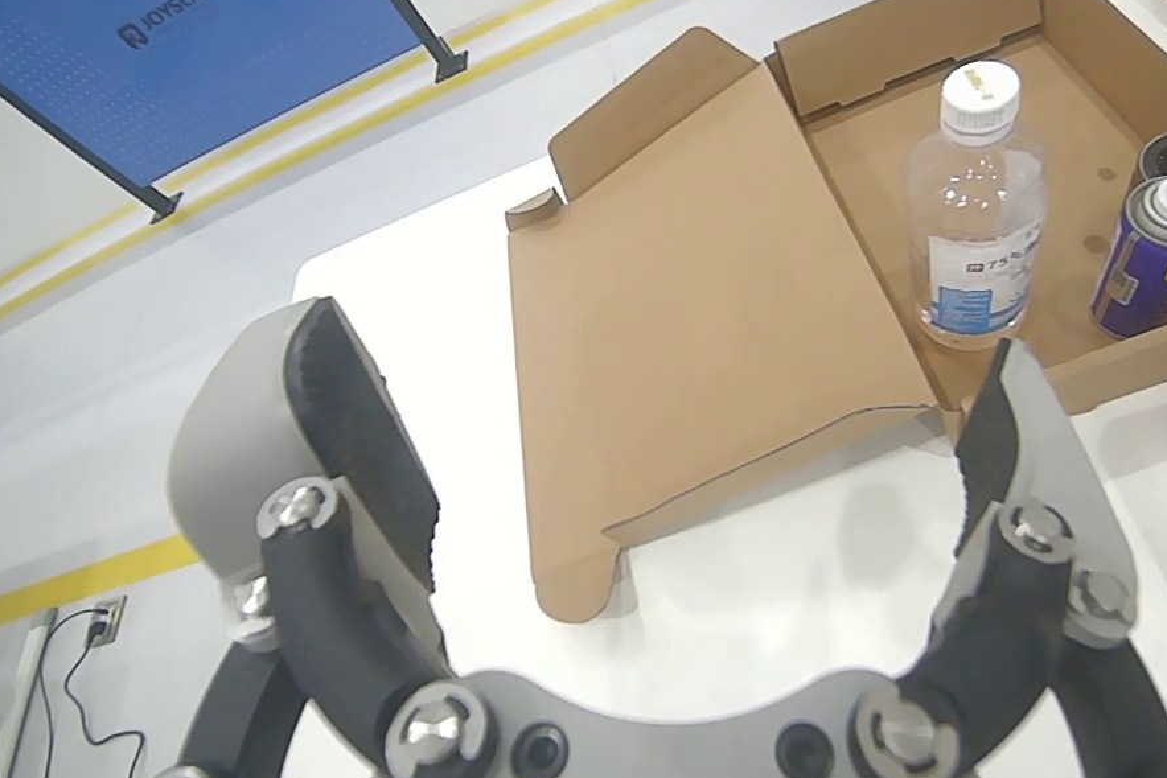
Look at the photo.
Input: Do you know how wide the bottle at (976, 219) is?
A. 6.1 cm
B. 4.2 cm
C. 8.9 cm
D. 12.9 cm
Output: A. 6.1 cm
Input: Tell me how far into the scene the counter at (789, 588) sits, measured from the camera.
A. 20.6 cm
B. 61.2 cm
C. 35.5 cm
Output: C. 35.5 cm
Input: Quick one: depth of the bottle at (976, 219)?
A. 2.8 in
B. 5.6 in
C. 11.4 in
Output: C. 11.4 in
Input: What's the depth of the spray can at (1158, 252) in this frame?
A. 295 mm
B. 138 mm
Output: A. 295 mm
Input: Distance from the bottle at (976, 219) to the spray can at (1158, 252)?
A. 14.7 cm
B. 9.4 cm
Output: B. 9.4 cm
